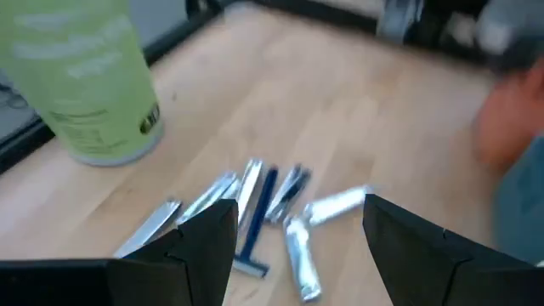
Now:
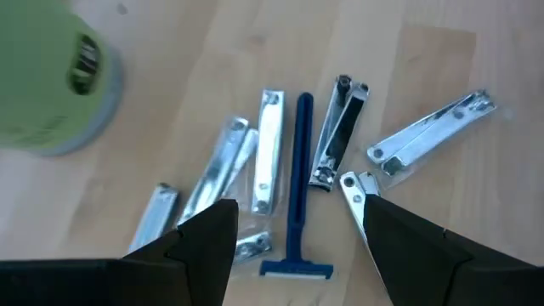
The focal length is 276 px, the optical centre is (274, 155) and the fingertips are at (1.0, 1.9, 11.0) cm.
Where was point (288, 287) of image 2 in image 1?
[237, 277]
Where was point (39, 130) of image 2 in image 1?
[110, 144]
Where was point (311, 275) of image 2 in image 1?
[255, 269]
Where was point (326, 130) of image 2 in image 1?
[283, 189]
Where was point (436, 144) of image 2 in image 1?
[342, 209]
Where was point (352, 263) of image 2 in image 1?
[281, 271]
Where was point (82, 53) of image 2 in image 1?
[152, 112]
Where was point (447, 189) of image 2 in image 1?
[346, 238]
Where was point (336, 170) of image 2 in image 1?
[282, 212]
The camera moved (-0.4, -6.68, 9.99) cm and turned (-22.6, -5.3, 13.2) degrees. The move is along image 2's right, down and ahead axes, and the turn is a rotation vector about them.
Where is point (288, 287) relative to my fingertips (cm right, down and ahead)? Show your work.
In image 1: (237, 277)
Lens distortion: small
With the camera's turn undone = (237, 277) rotated by (22.6, 5.3, -13.2) degrees = (279, 163)
Disparity in y = 163 - 287 = -124 px
Pixels from centre = 163 - 155 = 8 px
Depth = (focal length · move down - pixels from centre · move ahead) / disparity = (276 · (-6.68) - 8 · 9.99) / (-124) = (-1843.68 - 79.92) / (-124) = -1923.6 / (-124) = 15.5 cm
Right of the camera = (x - centre x) · depth / focal length = (288 - 274) · 15.5 / 276 = 0.8 cm
Down from the camera = (y - centre y) · depth / focal length = (287 - 155) · 15.5 / 276 = 7.4 cm
Offset = (right, down, depth) - fingertips = (0.8, 7.4, 15.5) - (1.0, 1.9, 11.0) = (-0.2, 5.5, 4.5) cm
Would the fingertips close on that exact spot? no
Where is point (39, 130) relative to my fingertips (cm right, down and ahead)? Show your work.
In image 1: (110, 144)
Lens distortion: small
With the camera's turn undone = (110, 144) rotated by (22.6, 5.3, -13.2) degrees = (122, 69)
Disparity in x = 122 - 39 = 83 px
Pixels from centre = 122 - 274 = -152 px
Depth = (focal length · move right - pixels from centre · move ahead) / disparity = (276 · (-0.4) - (-152) · 9.99) / 83 = (-110.4 - (-1518.48)) / 83 = 1408.08 / 83 = 17.0 cm
Right of the camera ≈ -14.7 cm
Down from the camera ≈ -1.6 cm
Offset = (right, down, depth) - fingertips = (-14.7, -1.6, 17.0) - (1.0, 1.9, 11.0) = (-15.7, -3.5, 6.0) cm
Would the fingertips close on that exact spot? no
